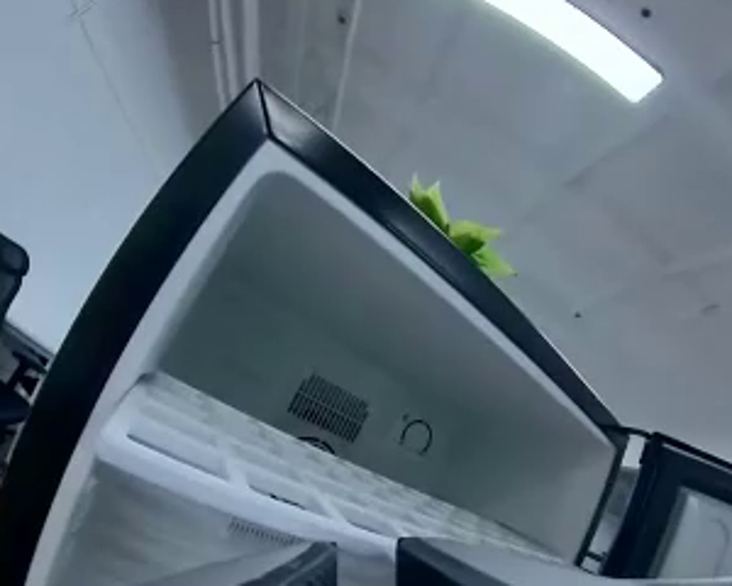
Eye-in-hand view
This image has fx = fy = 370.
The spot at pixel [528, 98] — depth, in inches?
103.8 in
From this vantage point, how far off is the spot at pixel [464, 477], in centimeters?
40.1 cm
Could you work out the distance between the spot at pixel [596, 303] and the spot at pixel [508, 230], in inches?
60.4 in
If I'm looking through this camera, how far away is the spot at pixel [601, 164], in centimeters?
275.7 cm
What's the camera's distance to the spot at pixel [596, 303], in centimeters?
424.2 cm
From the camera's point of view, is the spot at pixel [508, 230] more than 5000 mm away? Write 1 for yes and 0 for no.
0
